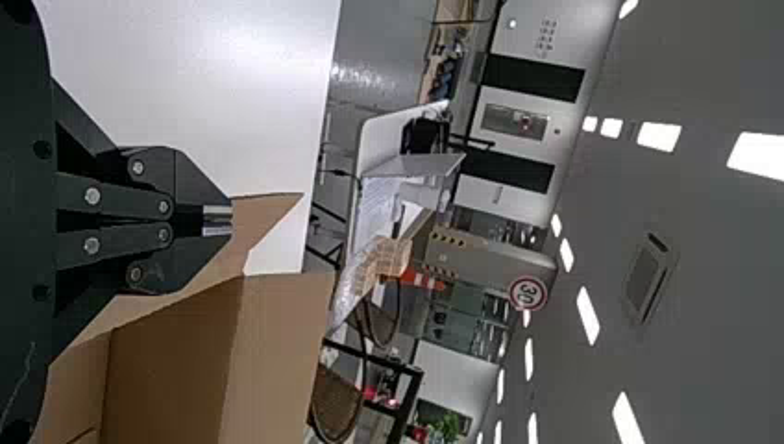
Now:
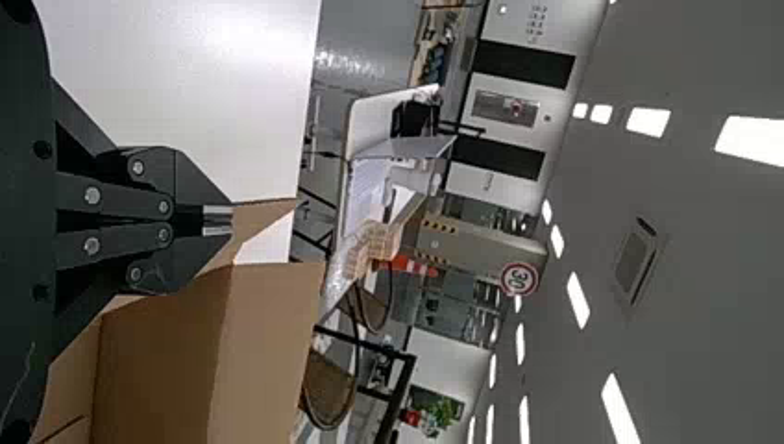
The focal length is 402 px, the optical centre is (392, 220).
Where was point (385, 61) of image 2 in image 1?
[395, 76]
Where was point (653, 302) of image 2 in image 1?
[665, 319]
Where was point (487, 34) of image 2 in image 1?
[496, 48]
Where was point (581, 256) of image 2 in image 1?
[592, 272]
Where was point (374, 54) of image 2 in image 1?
[384, 69]
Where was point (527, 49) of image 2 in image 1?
[537, 63]
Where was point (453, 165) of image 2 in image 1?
[462, 178]
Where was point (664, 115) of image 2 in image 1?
[675, 130]
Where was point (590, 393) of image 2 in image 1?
[600, 412]
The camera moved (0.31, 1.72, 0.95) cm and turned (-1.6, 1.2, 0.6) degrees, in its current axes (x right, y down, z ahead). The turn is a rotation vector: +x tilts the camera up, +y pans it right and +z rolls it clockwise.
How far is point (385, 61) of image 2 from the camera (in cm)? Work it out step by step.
Match in image 1: (395, 76)
Lens distortion: small
Corrected for the turn = (395, 76) rotated by (1.6, -1.2, -0.6) degrees = (385, 63)
Shift in y = 63 - 61 = 2 px, too small to triangulate
Estimated depth: about 356.3 cm
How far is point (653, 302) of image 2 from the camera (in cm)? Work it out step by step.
Match in image 1: (665, 319)
Lens distortion: small
Corrected for the turn = (665, 319) rotated by (1.6, -1.2, -0.6) degrees = (652, 303)
Shift in x = 652 - 653 = -1 px, too small to triangulate
Estimated depth: about 342.4 cm
